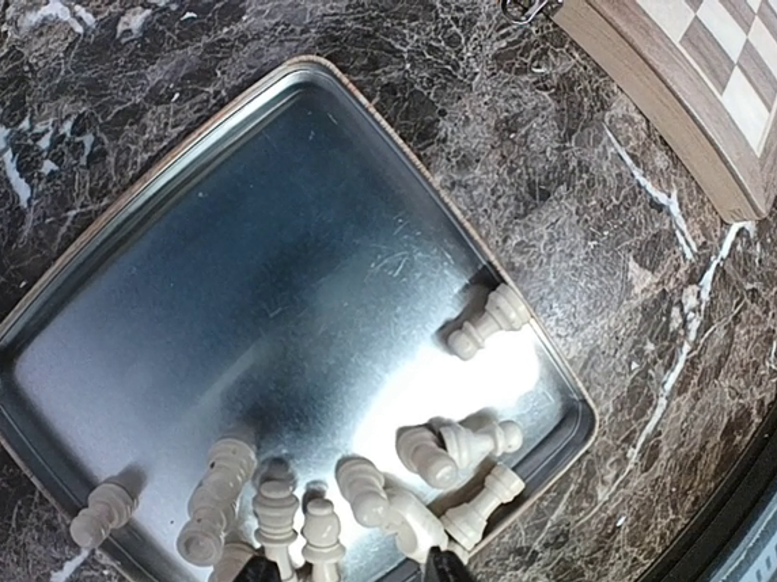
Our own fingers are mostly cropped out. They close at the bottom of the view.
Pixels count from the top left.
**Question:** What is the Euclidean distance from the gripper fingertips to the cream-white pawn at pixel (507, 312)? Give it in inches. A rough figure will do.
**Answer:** 4 in

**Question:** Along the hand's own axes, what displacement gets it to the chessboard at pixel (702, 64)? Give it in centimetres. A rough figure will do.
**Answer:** right 15 cm; up 14 cm; forward 11 cm

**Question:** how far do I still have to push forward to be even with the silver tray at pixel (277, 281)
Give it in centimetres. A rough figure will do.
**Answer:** 8 cm

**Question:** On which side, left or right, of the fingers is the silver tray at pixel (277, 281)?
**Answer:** left

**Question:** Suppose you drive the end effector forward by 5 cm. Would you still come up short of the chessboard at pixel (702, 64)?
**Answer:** yes

